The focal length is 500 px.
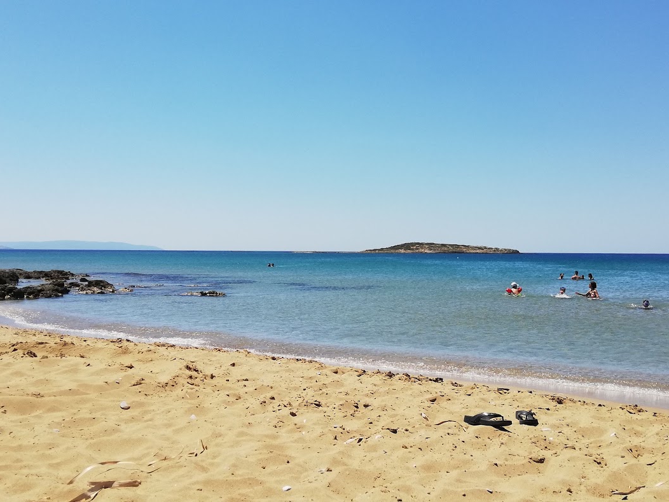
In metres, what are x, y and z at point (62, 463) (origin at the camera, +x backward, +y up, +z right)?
(-4.97, -2.03, -2.58)

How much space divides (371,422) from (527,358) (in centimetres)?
677

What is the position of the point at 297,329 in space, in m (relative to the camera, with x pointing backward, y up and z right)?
(-16.61, -2.60, -1.19)

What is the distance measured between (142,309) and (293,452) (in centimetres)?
1927

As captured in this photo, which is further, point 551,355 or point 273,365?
point 551,355

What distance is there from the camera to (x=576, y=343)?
44.5ft

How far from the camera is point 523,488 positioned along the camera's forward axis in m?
4.66

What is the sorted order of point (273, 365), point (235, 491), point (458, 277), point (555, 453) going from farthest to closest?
point (458, 277)
point (273, 365)
point (555, 453)
point (235, 491)

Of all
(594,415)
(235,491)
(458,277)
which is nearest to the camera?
(235,491)

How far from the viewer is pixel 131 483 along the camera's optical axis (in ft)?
14.8

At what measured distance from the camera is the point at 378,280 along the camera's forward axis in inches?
1771

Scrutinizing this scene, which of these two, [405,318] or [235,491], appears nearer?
[235,491]

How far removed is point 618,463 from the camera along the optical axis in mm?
5262

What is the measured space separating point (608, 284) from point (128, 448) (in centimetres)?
4235

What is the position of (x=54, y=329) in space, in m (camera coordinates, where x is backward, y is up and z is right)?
(-16.76, -2.52, -8.96)

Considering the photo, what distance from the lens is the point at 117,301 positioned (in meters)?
26.6

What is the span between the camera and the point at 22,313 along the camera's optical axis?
21054 mm

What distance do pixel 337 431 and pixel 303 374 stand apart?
121 inches

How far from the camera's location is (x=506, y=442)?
5.86 m

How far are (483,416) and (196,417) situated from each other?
3.70 m

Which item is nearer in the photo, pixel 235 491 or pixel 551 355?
pixel 235 491

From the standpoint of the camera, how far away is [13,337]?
12028mm

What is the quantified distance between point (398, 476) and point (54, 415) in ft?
13.8
